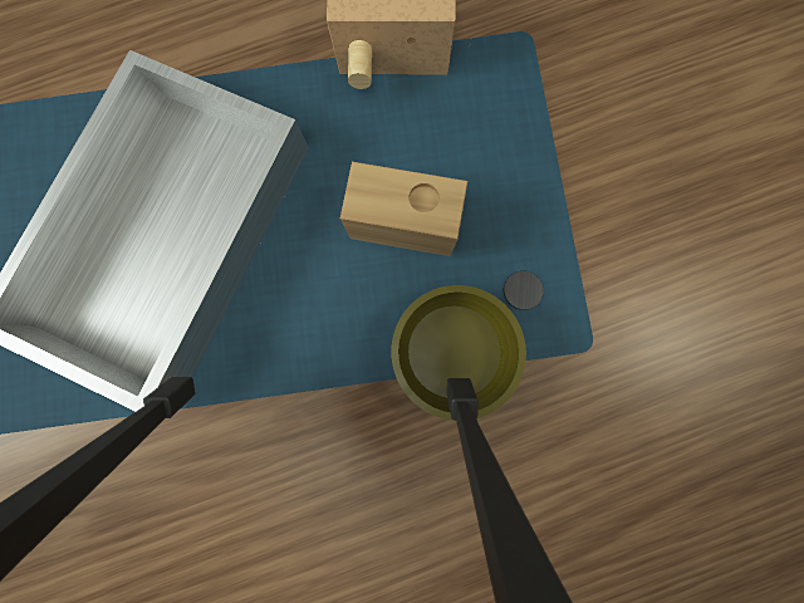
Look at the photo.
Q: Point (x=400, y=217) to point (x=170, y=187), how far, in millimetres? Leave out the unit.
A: 147
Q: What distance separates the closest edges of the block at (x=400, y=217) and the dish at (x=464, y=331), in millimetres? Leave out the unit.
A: 21
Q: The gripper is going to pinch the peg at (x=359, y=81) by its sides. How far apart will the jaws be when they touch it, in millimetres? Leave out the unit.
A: 13
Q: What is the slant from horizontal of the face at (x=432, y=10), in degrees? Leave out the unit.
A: 0
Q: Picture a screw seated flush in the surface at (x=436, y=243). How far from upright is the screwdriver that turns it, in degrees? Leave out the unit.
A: 90
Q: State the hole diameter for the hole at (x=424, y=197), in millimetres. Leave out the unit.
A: 16
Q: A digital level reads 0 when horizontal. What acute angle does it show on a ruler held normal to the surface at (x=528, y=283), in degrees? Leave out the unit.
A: 90
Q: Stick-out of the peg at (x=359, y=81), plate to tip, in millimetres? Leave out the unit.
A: 20
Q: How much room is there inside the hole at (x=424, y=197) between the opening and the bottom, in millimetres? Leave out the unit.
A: 4
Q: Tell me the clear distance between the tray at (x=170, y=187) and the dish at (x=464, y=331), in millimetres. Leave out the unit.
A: 96
